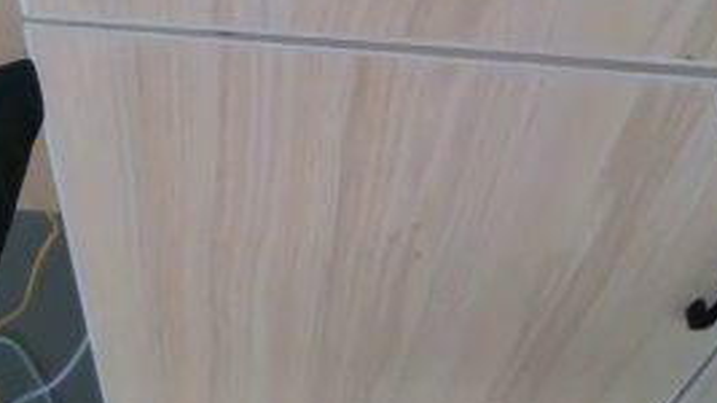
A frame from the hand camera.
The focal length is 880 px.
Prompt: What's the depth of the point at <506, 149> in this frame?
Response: 18.8 inches.

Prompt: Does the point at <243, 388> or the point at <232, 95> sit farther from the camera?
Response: The farther one is the point at <243, 388>.

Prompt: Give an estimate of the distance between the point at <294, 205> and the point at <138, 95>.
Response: Just about 4.5 inches.

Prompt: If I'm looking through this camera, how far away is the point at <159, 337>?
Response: Roughly 24.8 inches.

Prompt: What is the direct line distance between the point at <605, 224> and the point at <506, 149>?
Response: My estimate is 3.6 inches.

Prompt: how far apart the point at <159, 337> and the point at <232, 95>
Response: It comes to 9.8 inches.

